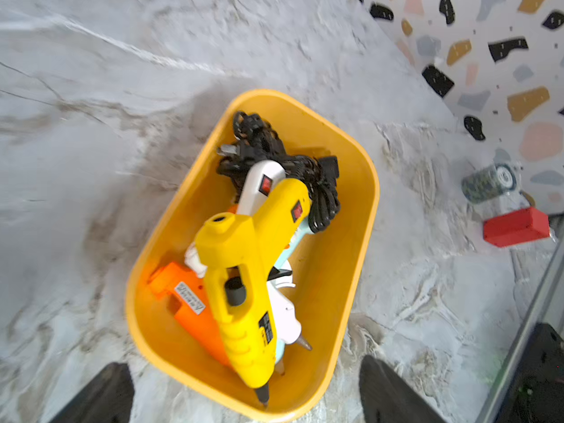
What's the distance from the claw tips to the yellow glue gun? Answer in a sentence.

The distance separating the yellow glue gun from the fingertips is 7.8 cm.

